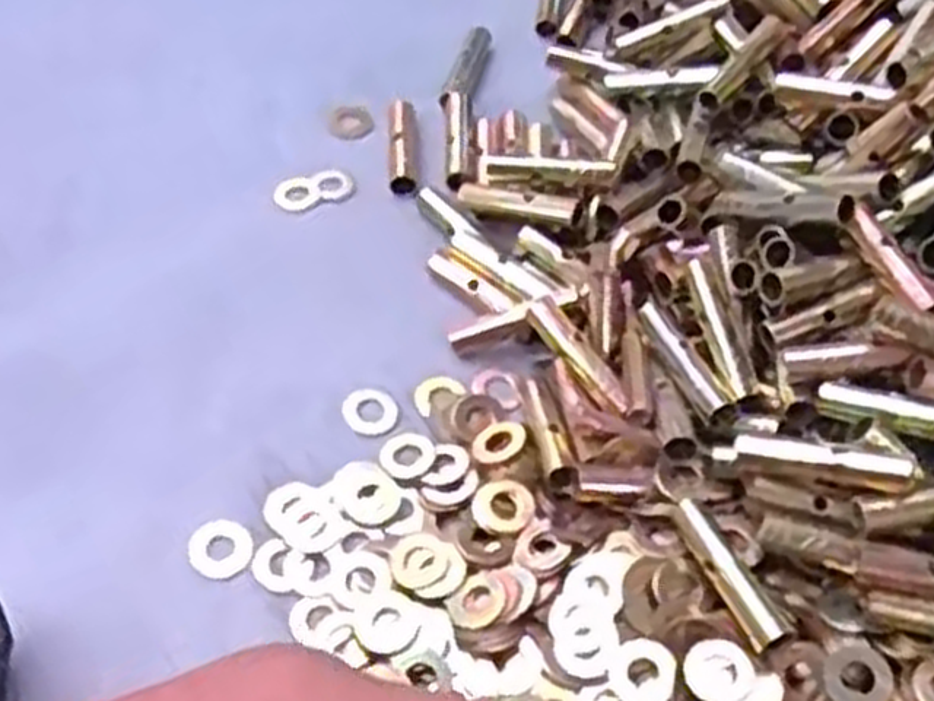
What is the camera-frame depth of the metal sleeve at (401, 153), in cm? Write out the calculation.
Opposite edges: (401, 99), (404, 196)
True size across the line of sight ≈ 3.5 cm
Size in the image = sqrt((404 - 401)^2 + (196 - 99)^2) = 97 px
Focal length ≈ 1160 px
Depth = focal length * true size / size in the image = 1160 * 3.5 / 97 = 41.9 cm
